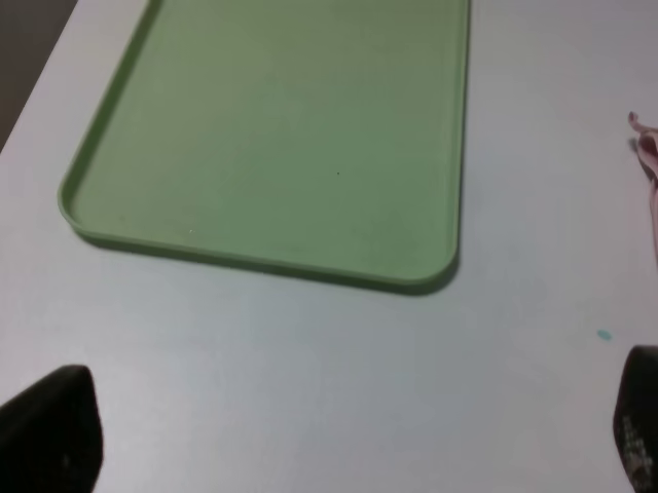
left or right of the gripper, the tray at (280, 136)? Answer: left
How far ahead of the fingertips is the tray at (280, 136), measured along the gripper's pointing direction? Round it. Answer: approx. 13 in
